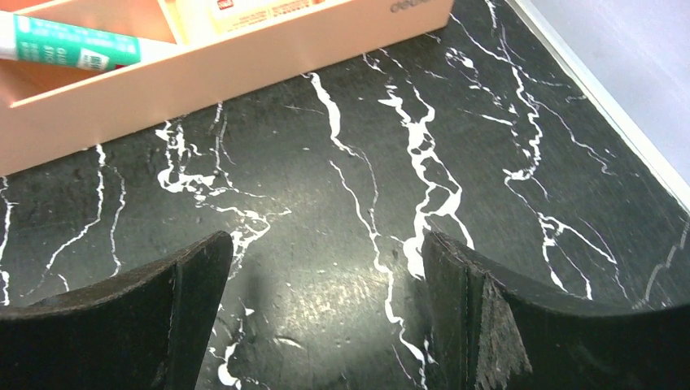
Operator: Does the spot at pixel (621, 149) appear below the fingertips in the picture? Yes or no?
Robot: no
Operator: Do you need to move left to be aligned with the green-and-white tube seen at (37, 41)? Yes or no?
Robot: yes
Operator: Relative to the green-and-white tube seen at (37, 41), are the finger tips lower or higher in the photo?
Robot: lower
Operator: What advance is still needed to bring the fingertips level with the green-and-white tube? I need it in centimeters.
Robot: roughly 6.9 cm
